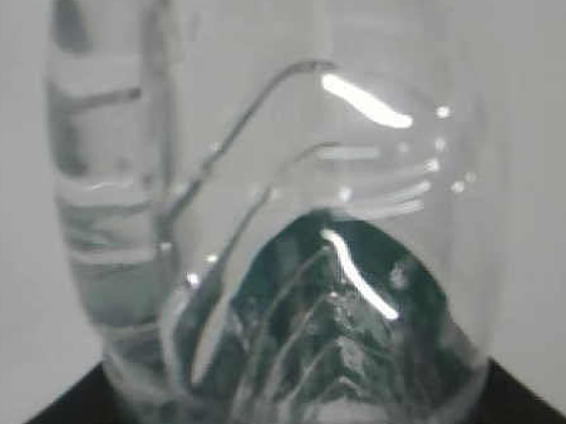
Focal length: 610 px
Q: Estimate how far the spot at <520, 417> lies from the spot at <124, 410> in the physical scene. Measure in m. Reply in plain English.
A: The spot at <124, 410> and the spot at <520, 417> sit about 0.05 m from each other.
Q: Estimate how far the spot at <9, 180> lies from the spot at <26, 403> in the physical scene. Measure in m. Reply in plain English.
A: The spot at <26, 403> and the spot at <9, 180> sit about 0.11 m from each other.
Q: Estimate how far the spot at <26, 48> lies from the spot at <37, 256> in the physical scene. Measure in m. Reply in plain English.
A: The spot at <37, 256> and the spot at <26, 48> sit about 0.09 m from each other.
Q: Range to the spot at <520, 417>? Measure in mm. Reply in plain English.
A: The camera sees the spot at <520, 417> at a depth of 79 mm.
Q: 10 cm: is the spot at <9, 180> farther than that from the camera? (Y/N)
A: Y.
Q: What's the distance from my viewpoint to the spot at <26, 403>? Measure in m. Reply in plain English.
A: In camera coordinates, the spot at <26, 403> has a depth of 0.29 m.
